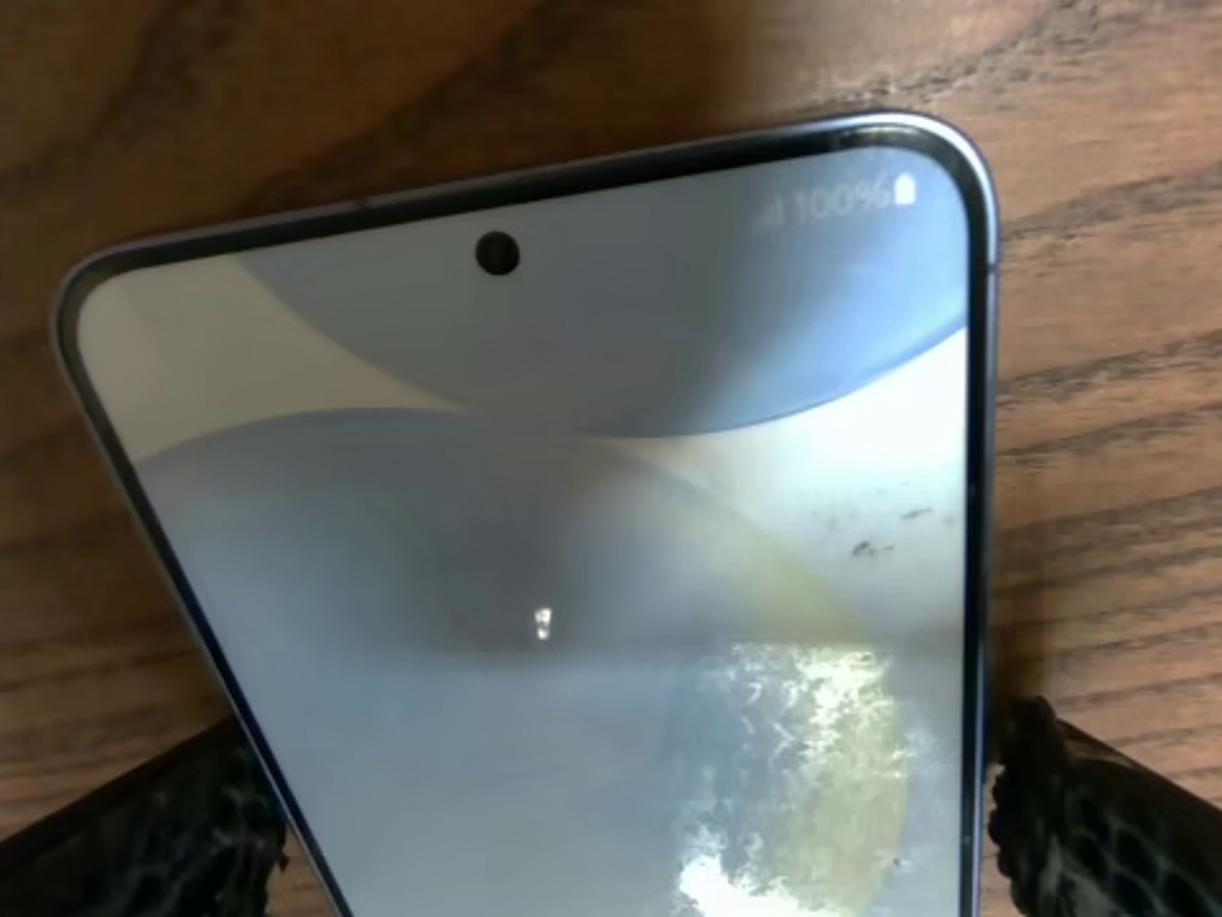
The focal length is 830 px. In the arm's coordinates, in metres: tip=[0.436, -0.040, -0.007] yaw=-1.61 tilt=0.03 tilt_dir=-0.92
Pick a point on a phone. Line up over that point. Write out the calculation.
Phone: at (538, 421)
Going straight down, the gripper lands at: (643, 753)
Error right in the image: about -0.010 m
Error up in the image: about 0.043 m
Image right, in the arm's axes = (cos(yaw), sin(yaw)) = (cos(-1.61), sin(-1.61)) = (-0.039, -0.999)
Image up, in the arm's axes = (-sin(yaw), cos(yaw)) = (0.999, -0.039)
Move = error right * image right + error up * image up = -0.010 * (-0.039, -0.999) + 0.043 * (0.999, -0.039) = (0.043, 0.008) m
New position = tip + move = (0.436, -0.040) + (0.043, 0.008) = (0.479, -0.032) m
Distance to move = sqrt(0.043^2 + 0.008^2) = 0.044 m
Lined up to begin with (within 0.02 m)? 0.044 >= 0.02, so no
